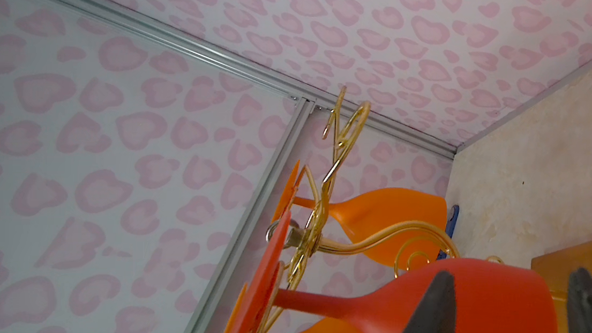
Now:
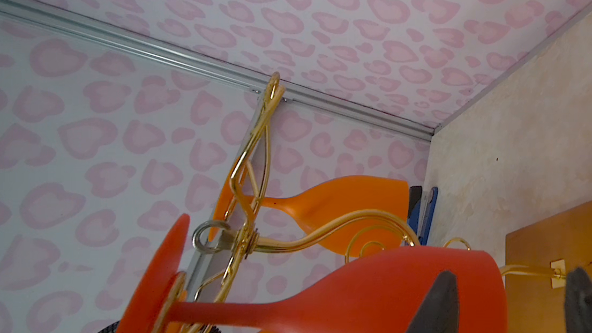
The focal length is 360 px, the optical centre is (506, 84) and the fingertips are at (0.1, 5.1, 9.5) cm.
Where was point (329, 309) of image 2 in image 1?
[398, 309]
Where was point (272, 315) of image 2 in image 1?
[352, 309]
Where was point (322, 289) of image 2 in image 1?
[392, 291]
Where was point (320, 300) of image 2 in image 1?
[390, 300]
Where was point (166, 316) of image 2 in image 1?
[274, 300]
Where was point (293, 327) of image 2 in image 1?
[370, 322]
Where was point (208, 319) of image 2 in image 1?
[304, 307]
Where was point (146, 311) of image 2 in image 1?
[263, 293]
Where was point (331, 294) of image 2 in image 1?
[399, 295]
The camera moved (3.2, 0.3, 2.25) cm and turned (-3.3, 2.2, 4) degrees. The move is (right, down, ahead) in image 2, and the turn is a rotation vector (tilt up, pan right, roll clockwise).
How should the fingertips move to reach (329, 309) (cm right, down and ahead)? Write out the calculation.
Same point in image 1: (398, 309)
Lens distortion: small
Without the rotation = (398, 309) rotated by (3.3, -2.2, -4) degrees = (402, 291)
Shift in x = 402 - 329 = 73 px
Pixels from centre = 402 - 506 = -104 px
Depth = (focal length × move right - pixels from centre × move ahead) / shift = (360 × 3.2 - (-104) × 2.25) / 73 = (1152 - (-234)) / 73 = 1386 / 73 = 19.0 cm
Right of the camera ≈ -9.3 cm
Down from the camera ≈ 11.1 cm
From the fingertips = (right, down, depth) - fingertips = (-9.3, 11.1, 19.0) - (0.1, 5.1, 9.5) = (-9.4, 6.0, 9.5) cm
Would closing now pinch that exact spot? no
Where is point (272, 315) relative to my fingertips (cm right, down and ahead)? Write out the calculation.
Same point in image 1: (352, 309)
Lens distortion: small
Without the rotation = (352, 309) rotated by (3.3, -2.2, -4) degrees = (356, 295)
Shift in x = 356 - 272 = 84 px
Pixels from centre = 356 - 506 = -150 px
Depth = (focal length × move right - pixels from centre × move ahead) / shift = (360 × 3.2 - (-150) × 2.25) / 84 = (1152 - (-337.5)) / 84 = 1489.5 / 84 = 17.7 cm
Right of the camera ≈ -11.6 cm
Down from the camera ≈ 10.6 cm
From the fingertips = (right, down, depth) - fingertips = (-11.6, 10.6, 17.7) - (0.1, 5.1, 9.5) = (-11.7, 5.5, 8.2) cm
Would closing now pinch that exact spot? no
